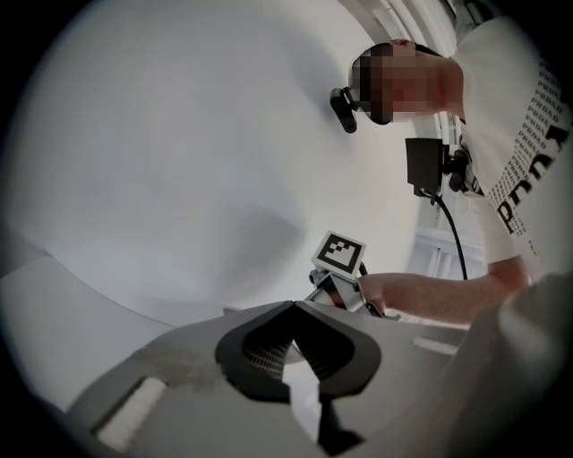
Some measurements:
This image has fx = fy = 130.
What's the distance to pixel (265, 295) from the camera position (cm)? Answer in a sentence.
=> The camera is separated from pixel (265, 295) by 26.4 cm.
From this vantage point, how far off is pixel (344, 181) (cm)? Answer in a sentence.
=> Pixel (344, 181) sits 35.9 cm from the camera.
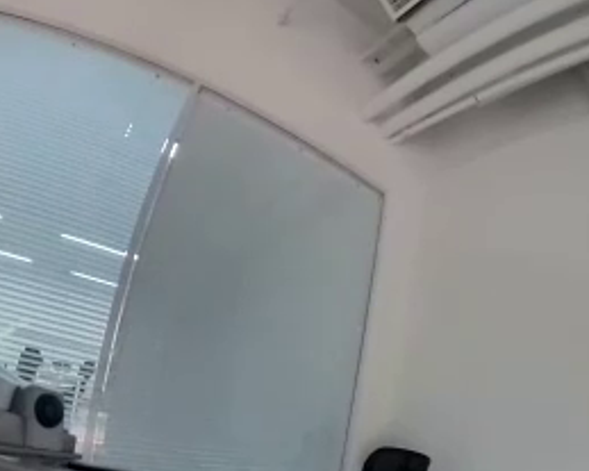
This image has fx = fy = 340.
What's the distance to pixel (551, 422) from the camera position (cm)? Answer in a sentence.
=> The camera is separated from pixel (551, 422) by 98.8 cm.
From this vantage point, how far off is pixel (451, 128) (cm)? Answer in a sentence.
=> Pixel (451, 128) sits 230.3 cm from the camera.
